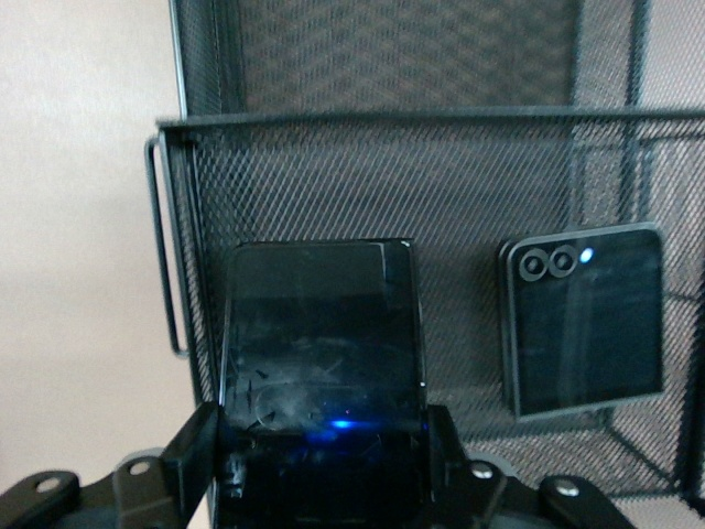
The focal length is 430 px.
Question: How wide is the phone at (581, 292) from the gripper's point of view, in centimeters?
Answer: 7.4 cm

